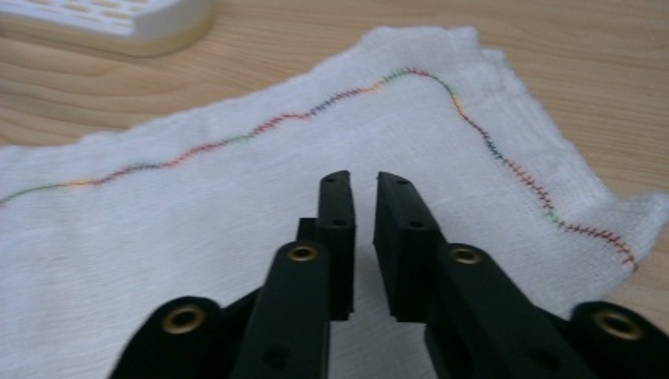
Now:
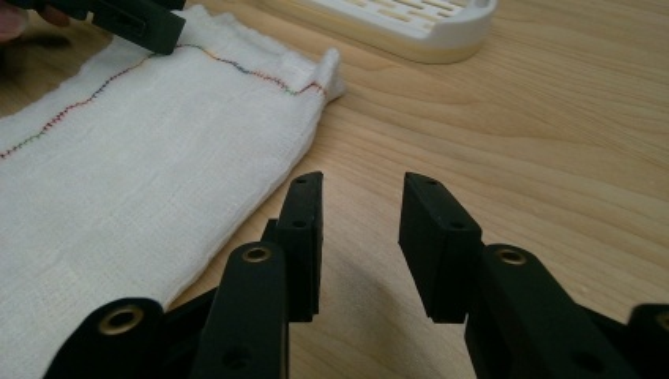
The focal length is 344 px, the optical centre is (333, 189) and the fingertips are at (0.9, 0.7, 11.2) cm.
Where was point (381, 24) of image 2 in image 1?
[89, 27]
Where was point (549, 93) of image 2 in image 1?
[261, 60]
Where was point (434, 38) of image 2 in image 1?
[141, 31]
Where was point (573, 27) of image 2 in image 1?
out of view
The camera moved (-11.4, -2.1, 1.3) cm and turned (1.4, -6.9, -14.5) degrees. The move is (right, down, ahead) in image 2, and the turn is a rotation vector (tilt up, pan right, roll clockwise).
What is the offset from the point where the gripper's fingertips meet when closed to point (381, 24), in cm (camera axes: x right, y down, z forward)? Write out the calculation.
In image 1: (89, 27)
Lens distortion: small
With the camera's turn undone = (89, 27) rotated by (-1.4, 6.9, 14.5) degrees = (191, 1)
Disparity in x = 191 − 381 = -190 px
Pixels from centre = 191 − 333 = -142 px
Depth = (focal length × move right − pixels from centre × move ahead) / disparity = (344 × (-11.4) − (-142) × 1.3) / (-190) = (-3921.6 − (-184.6)) / (-190) = -3737 / (-190) = 19.7 cm
Right of the camera = (x − centre x) × depth / focal length = (381 − 333) × 19.7 / 344 = 2.7 cm
Down from the camera = (y − centre y) × depth / focal length = (24 − 189) × 19.7 / 344 = -9.4 cm
From the fingertips = (right, down, depth) − fingertips = (2.7, -9.4, 19.7) − (0.9, 0.7, 11.2) = (1.8, -10.1, 8.5) cm
If I closed now, would that point be between the fingertips? no
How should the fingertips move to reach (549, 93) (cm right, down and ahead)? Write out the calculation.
In image 1: (261, 60)
Lens distortion: small
With the camera's turn undone = (261, 60) rotated by (-1.4, 6.9, 14.5) degrees = (336, 62)
Disparity in x = 336 − 549 = -213 px
Pixels from centre = 336 − 333 = 3 px
Depth = (focal length × move right − pixels from centre × move ahead) / disparity = (344 × (-11.4) − 3 × 1.3) / (-213) = (-3921.6 − 3.9) / (-213) = -3925.5 / (-213) = 18.4 cm
Right of the camera ≈ 11.7 cm
Down from the camera ≈ -5.1 cm
From the fingertips = (right, down, depth) − fingertips = (11.7, -5.1, 18.4) − (0.9, 0.7, 11.2) = (10.8, -5.8, 7.2) cm
If I closed now, would that point be between the fingertips? no
